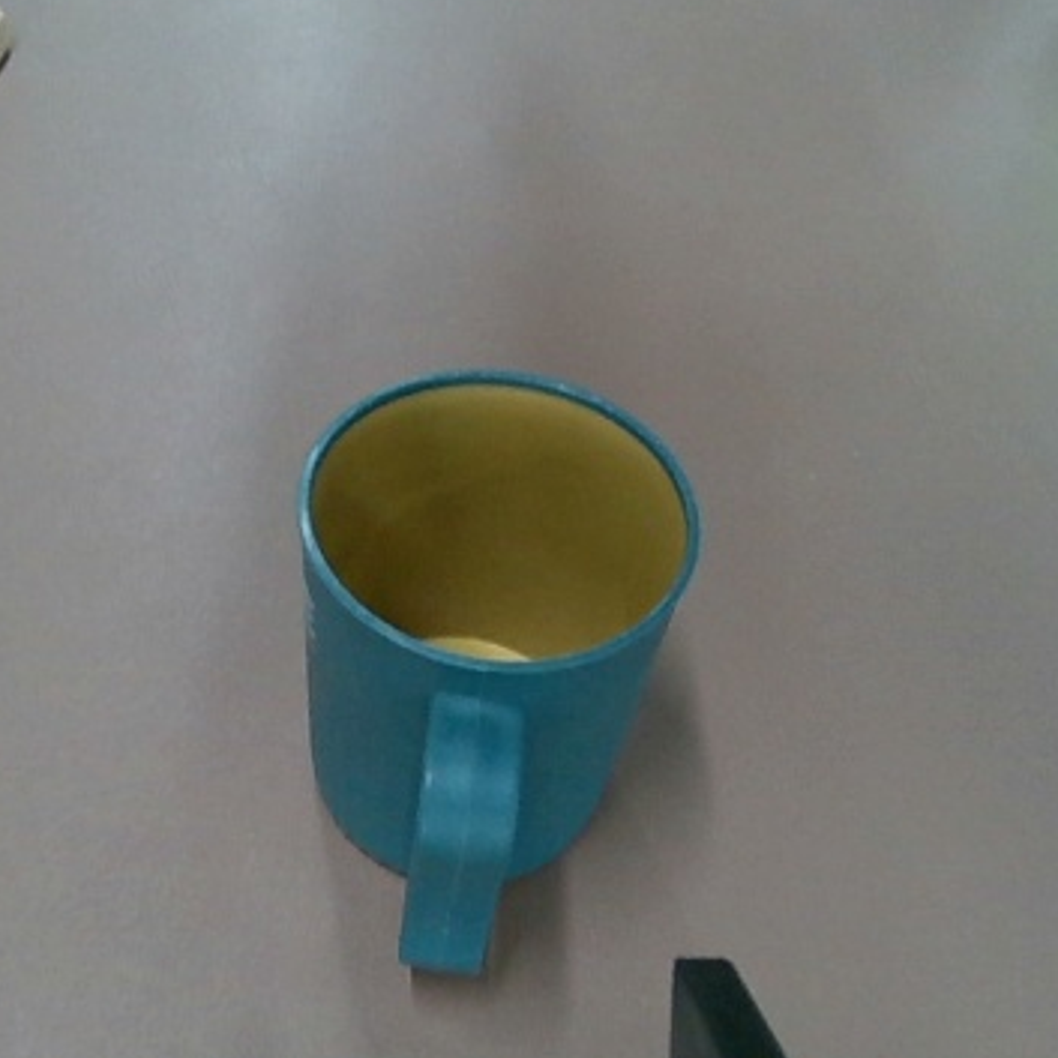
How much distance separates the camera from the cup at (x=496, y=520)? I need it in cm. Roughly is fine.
28 cm
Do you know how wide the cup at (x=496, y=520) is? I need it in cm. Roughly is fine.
7 cm
